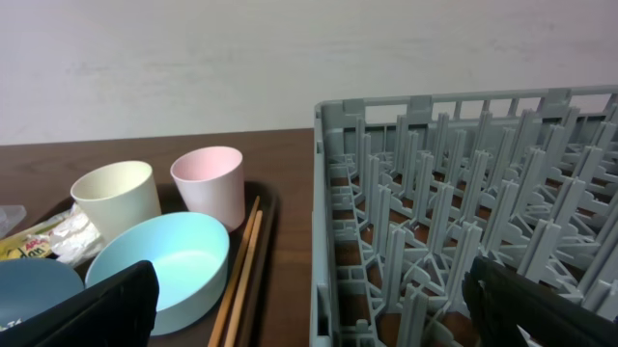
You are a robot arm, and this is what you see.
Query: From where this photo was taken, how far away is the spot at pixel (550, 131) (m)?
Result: 0.362 metres
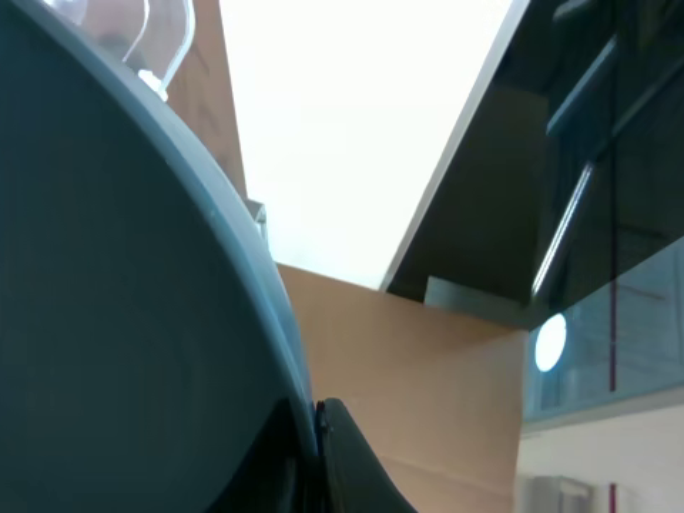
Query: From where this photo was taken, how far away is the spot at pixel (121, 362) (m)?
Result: 0.122 metres
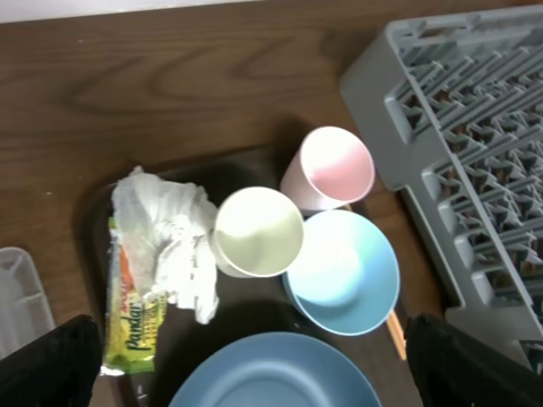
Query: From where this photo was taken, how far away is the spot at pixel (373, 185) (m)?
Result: 0.461 metres
